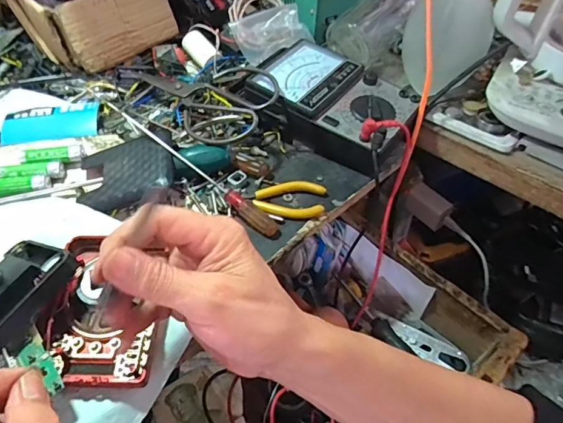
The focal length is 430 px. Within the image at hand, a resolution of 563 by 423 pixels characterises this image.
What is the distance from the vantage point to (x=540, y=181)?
1.419 ft

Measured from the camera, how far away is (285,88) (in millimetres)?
456

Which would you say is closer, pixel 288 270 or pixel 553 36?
pixel 553 36

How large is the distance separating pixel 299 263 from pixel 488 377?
0.234 meters

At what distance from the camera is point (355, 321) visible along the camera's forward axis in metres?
0.520

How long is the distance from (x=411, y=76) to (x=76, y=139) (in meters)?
0.393

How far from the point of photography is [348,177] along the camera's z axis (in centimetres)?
44.1

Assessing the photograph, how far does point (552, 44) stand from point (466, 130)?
122 mm

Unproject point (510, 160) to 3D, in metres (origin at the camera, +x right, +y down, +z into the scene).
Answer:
(0.227, -0.052, 0.448)

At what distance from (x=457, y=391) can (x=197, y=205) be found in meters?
0.258

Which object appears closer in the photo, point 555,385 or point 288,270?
point 288,270

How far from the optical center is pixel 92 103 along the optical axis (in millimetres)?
481

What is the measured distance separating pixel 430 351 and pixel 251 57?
40.0 cm

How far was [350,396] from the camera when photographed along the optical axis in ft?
0.925

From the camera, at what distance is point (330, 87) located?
45.2 cm

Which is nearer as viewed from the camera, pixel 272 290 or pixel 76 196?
pixel 272 290

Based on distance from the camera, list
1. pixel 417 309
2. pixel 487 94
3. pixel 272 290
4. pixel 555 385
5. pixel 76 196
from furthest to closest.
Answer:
pixel 555 385
pixel 417 309
pixel 487 94
pixel 76 196
pixel 272 290

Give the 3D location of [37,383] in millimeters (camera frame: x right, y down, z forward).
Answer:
(-128, 89, 226)

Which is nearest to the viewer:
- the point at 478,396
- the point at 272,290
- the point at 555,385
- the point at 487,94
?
the point at 272,290

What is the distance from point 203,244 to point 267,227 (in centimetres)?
13.9

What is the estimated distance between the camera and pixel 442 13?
0.451 meters

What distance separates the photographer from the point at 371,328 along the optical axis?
1.675ft

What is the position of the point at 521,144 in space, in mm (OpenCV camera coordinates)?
(236, -68, 445)
